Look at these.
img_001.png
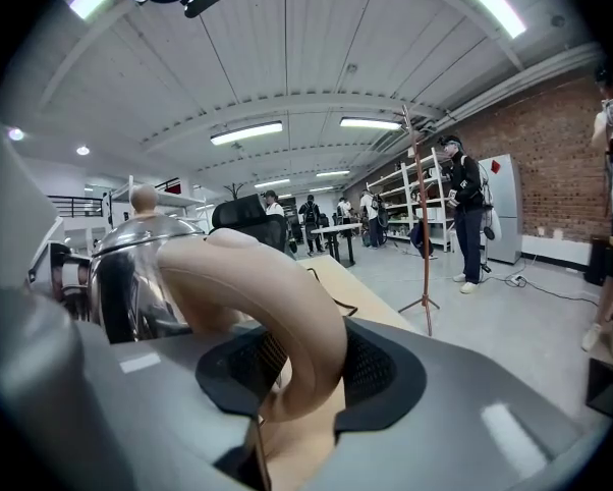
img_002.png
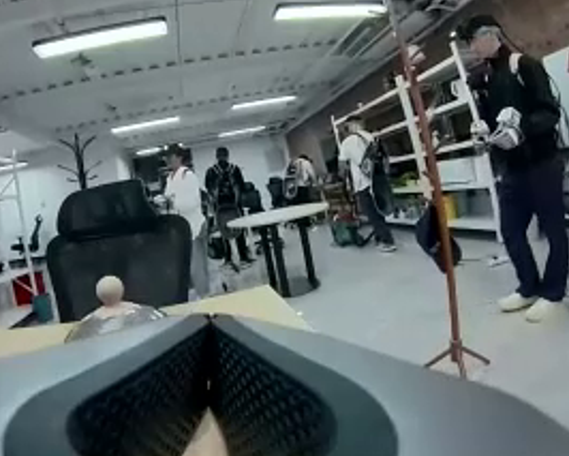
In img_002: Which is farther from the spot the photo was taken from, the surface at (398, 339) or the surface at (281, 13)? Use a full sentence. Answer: Between the surface at (398, 339) and the surface at (281, 13), the object deeper in the scene is the surface at (281, 13).
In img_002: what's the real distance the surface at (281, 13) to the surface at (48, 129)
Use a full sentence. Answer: The vector from the surface at (281, 13) to the surface at (48, 129) has a length of 4.23 m.
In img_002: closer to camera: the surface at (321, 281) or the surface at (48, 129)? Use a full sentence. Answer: Comparing how far the surface at (321, 281) and the surface at (48, 129) are from the camera, the nearer is the surface at (321, 281).
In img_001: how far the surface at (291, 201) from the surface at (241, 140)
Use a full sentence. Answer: The Euclidean distance from the surface at (291, 201) to the surface at (241, 140) measures 2.42 m.
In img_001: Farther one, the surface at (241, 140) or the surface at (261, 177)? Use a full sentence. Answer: Comparing the surface at (261, 177) and the surface at (241, 140), the more distant object is the surface at (261, 177).
